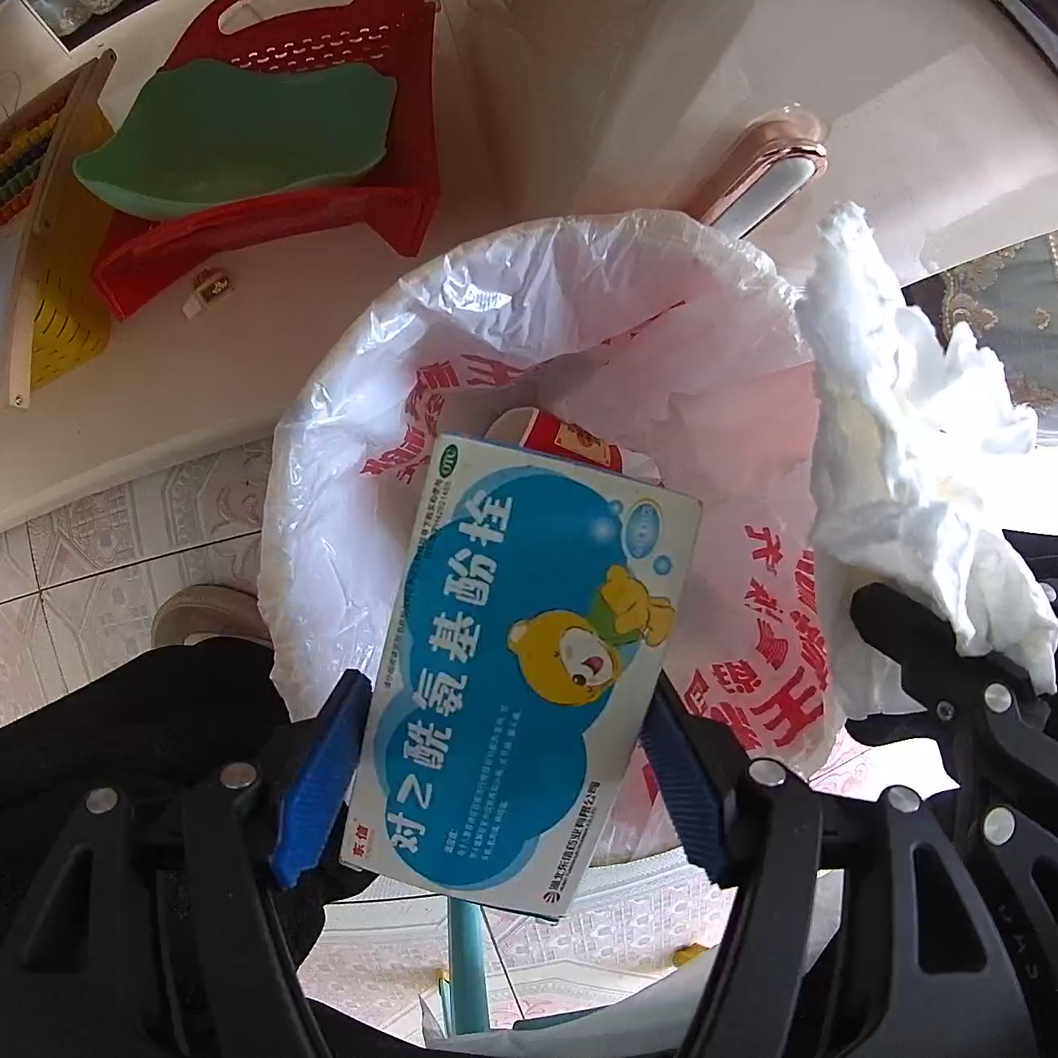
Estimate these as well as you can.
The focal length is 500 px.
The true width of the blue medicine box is 5.8 cm.
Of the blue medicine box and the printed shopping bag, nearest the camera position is the blue medicine box.
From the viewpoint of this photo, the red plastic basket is 18.0 cm away.
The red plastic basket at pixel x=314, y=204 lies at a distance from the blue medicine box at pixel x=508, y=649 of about 21.4 cm.
